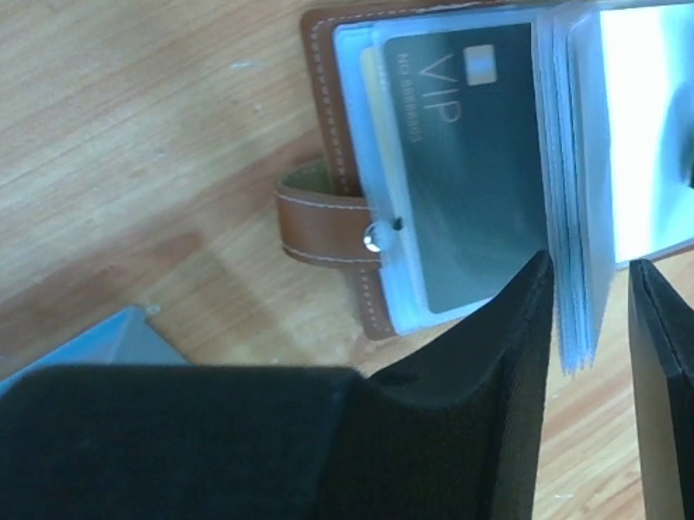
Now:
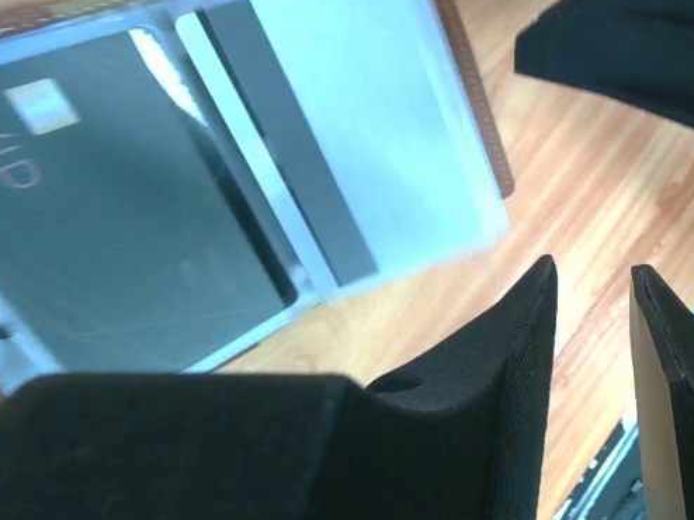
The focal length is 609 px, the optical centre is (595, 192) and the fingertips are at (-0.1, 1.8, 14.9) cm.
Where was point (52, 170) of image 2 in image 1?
[468, 114]
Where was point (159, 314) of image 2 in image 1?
[487, 247]
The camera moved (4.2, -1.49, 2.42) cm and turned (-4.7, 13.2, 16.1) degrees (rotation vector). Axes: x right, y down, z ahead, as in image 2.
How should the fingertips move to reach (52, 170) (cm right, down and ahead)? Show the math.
Same point in image 1: (468, 114)
Lens distortion: small
Without the rotation = (468, 114) rotated by (4.7, -13.2, -16.1) degrees = (284, 117)
Disparity in x = 284 − 52 = 232 px
Pixels from centre = 284 − 595 = -311 px
Depth = (focal length × move right − pixels from centre × move ahead) ÷ disparity = (609 × 4.2 − (-311) × 2.42) ÷ 232 = (2557.8 − (-752.62)) ÷ 232 = 3310.42 ÷ 232 = 14.3 cm
Right of the camera ≈ -13.0 cm
Down from the camera ≈ -0.5 cm
From the fingertips = (right, down, depth) − fingertips = (-13.0, -0.5, 14.3) − (-0.1, 1.8, 14.9) = (-12.9, -2.3, -0.6) cm
Is that point where the fingertips would close? no
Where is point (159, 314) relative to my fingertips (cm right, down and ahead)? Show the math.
Same point in image 1: (487, 247)
Lens distortion: small
Without the rotation = (487, 247) rotated by (4.7, -13.2, -16.1) degrees = (351, 249)
Disparity in x = 351 − 159 = 192 px
Pixels from centre = 351 − 595 = -244 px
Depth = (focal length × move right − pixels from centre × move ahead) ÷ disparity = (609 × 4.2 − (-244) × 2.42) ÷ 192 = (2557.8 − (-590.48)) ÷ 192 = 3148.28 ÷ 192 = 16.4 cm
Right of the camera ≈ -11.9 cm
Down from the camera ≈ 3.3 cm
From the fingertips = (right, down, depth) − fingertips = (-11.9, 3.3, 16.4) − (-0.1, 1.8, 14.9) = (-11.8, 1.5, 1.5) cm
Is that point where the fingertips would close? no
